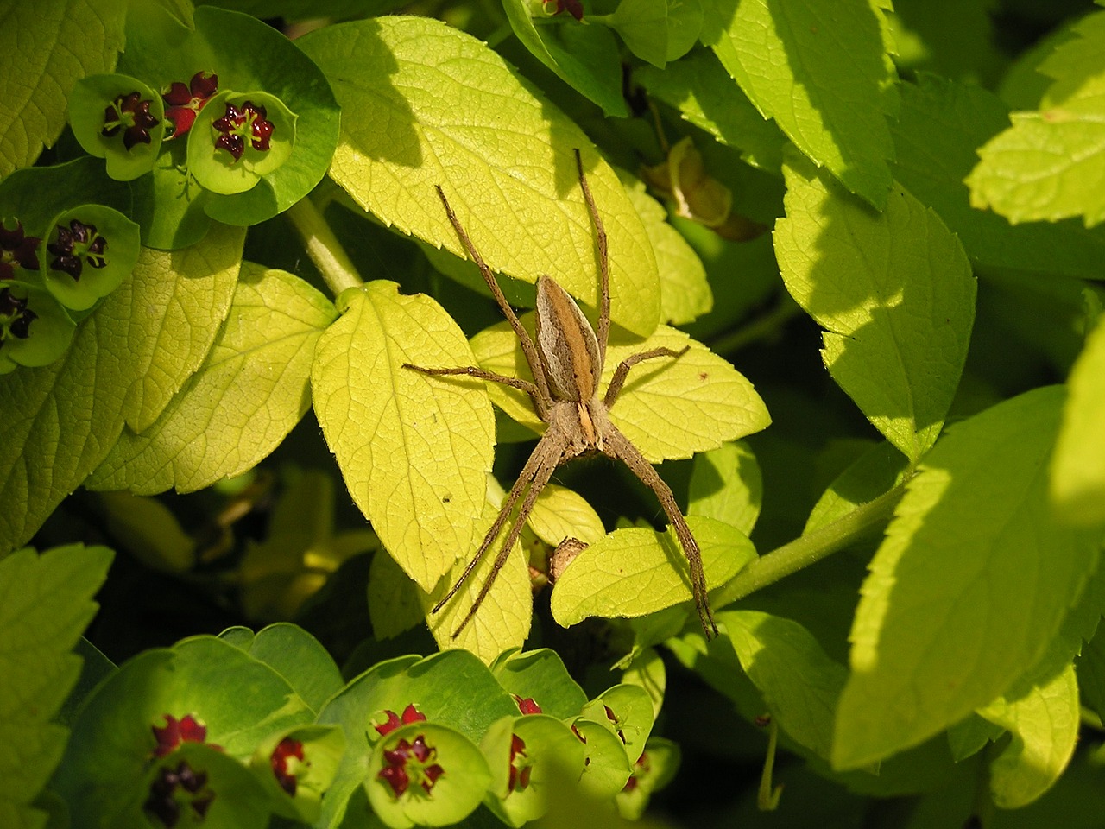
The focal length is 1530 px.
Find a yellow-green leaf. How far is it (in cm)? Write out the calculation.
Pixel: (477, 159)
Endpoints: (312, 34), (656, 299)
Span in the image = √((656 − 312)² + (299 − 34)²) = 434 px
Real span ≈ 3.9 cm
Distance = focal length × real span ÷ span in the image = 1530 × 3.9 ÷ 434 = 13.7 cm
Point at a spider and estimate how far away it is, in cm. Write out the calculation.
Pixel: (569, 405)
Endpoints: (576, 153), (709, 636)
Span in the image = √((709 − 576)² + (636 − 153)²) = 501 px
Real span ≈ 4.9 cm
Distance = focal length × real span ÷ span in the image = 1530 × 4.9 ÷ 501 = 15.0 cm
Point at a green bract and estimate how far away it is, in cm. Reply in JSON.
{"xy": [249, 136], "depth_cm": 12.5}
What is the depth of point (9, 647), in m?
0.109
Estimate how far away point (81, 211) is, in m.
0.123
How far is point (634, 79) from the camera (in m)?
0.147
